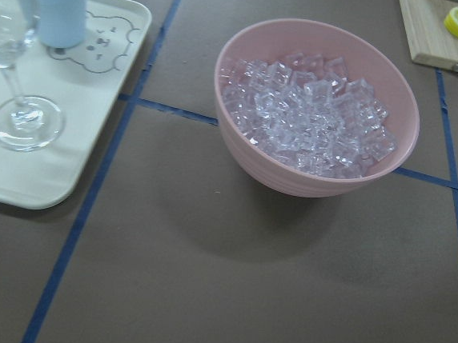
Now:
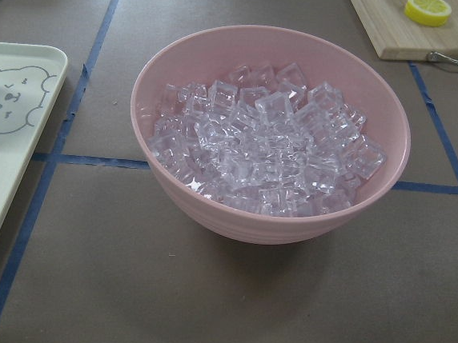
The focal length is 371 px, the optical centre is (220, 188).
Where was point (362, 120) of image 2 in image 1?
[385, 114]
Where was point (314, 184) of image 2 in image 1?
[337, 157]
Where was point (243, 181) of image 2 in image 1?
[285, 146]
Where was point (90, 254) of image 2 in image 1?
[158, 180]
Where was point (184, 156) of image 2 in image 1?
[244, 118]
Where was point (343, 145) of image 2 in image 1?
[365, 132]
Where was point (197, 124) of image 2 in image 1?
[257, 94]
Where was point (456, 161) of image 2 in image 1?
[454, 161]
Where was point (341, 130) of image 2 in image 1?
[367, 120]
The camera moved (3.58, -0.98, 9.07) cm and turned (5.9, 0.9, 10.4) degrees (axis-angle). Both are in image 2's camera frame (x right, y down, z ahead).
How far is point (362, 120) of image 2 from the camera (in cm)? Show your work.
Match in image 1: (385, 114)
Lens distortion: small
With the camera's turn undone = (385, 114) rotated by (-5.9, -0.9, -10.4) degrees = (363, 126)
Shift in y = 126 − 120 = 6 px, too small to triangulate
Depth ≈ 31.4 cm
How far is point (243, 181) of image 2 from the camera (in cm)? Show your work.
Match in image 1: (285, 146)
Lens distortion: small
With the camera's turn undone = (285, 146) rotated by (-5.9, -0.9, -10.4) degrees = (273, 174)
Shift in x = 273 − 243 = 30 px
Pixels from centre = 273 − 220 = 53 px
Depth = (focal length × move right − pixels from centre × move ahead) ÷ shift = (371 × 3.58 − 53 × 9.07) ÷ 30 = (1328.18 − 480.71) ÷ 30 = 847.47 ÷ 30 = 28.2 cm
